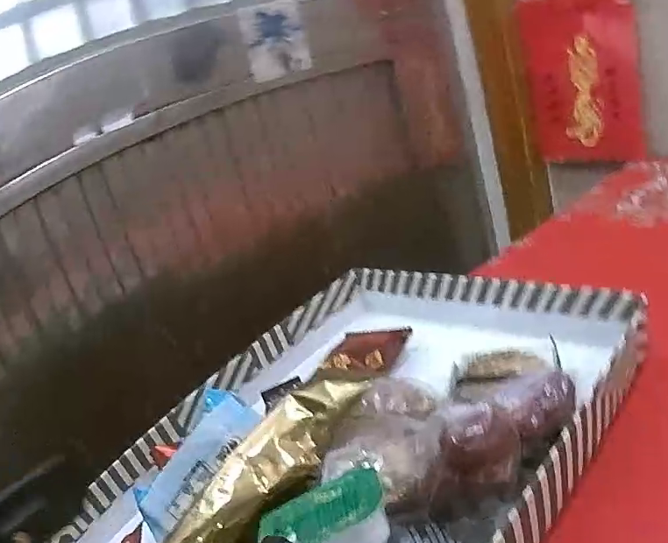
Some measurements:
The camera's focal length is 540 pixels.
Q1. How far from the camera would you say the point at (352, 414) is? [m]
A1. Roughly 0.238 m.

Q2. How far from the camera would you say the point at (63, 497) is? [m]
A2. Roughly 0.136 m.

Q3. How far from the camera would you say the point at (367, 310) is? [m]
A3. Roughly 0.417 m.

